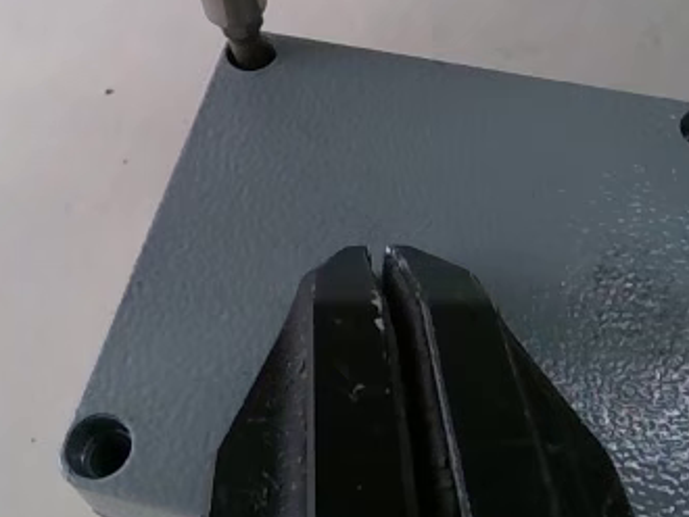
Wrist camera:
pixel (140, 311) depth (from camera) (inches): 4
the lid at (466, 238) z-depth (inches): 4
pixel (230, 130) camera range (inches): 5
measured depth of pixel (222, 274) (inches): 4
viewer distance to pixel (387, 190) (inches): 5
